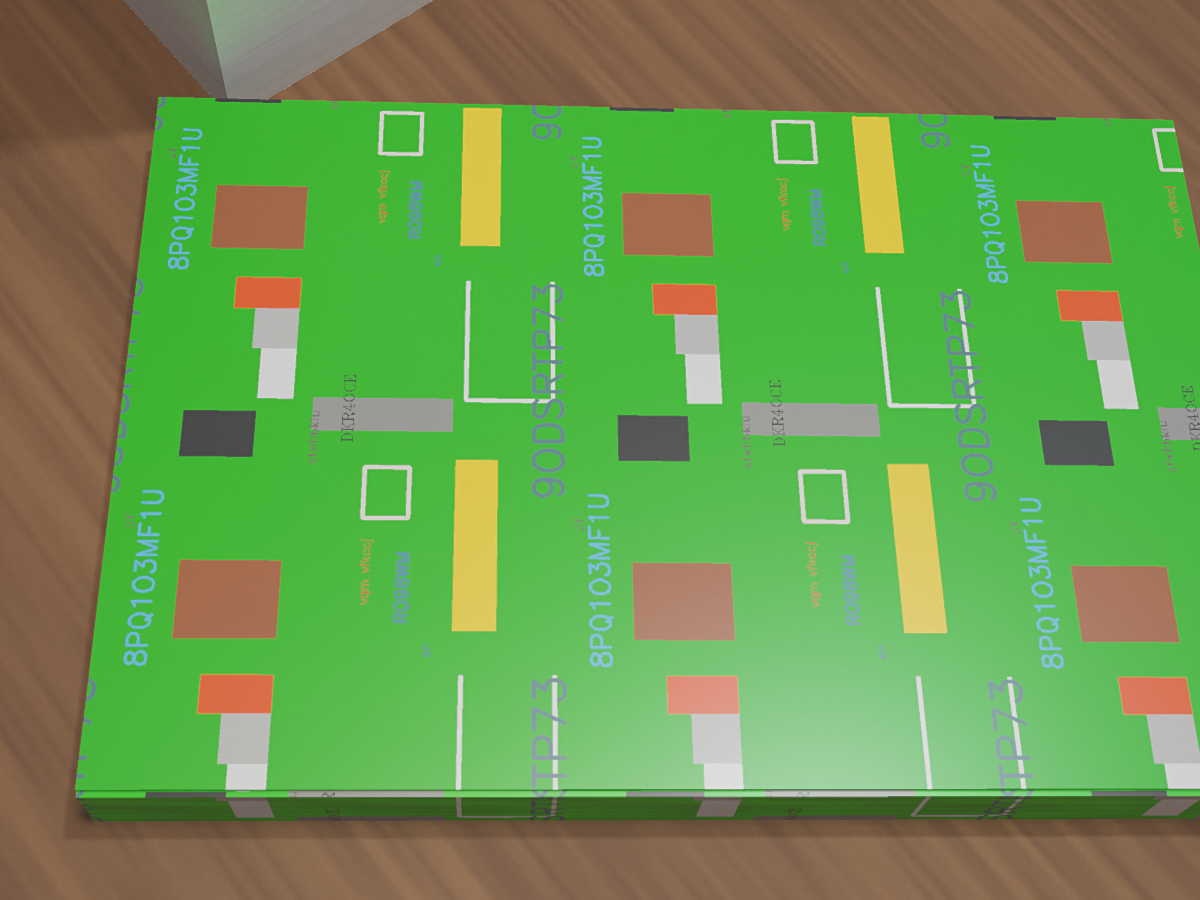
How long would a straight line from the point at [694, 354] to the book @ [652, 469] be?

2.6 centimetres

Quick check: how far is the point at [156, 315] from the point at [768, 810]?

14.5 centimetres

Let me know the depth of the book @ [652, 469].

31.6 centimetres

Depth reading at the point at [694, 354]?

32.7 centimetres

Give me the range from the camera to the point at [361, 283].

33.0 centimetres

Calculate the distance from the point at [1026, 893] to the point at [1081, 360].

10.1 centimetres

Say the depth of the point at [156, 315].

32.4 centimetres

